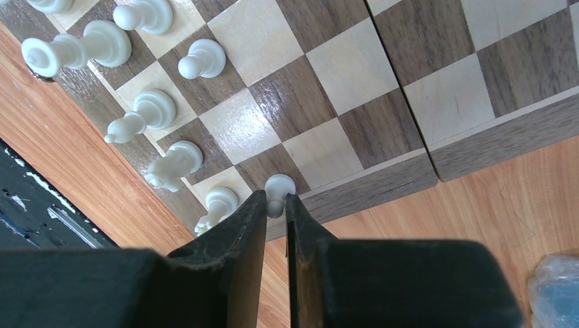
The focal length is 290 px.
Input: Taking the point at (203, 124) as the reference, how far behind it is the point at (388, 214) in depth (millimetres)? Roughly is fine. Return JSON.
Output: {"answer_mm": 43}
Input: Find the real distance, not the image one, between the point at (554, 136) and the point at (203, 124). [millimetres] Roughly is fine. Return JSON.
Output: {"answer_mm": 156}
Input: How far off is the point at (478, 142) from the point at (227, 75) (millimetres)? Roughly is fine. Return JSON.
Output: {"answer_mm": 116}
Input: Find which of the point at (276, 268) and the point at (554, 136) lies farther from the camera. Return JSON.
Output: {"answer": "point at (276, 268)"}
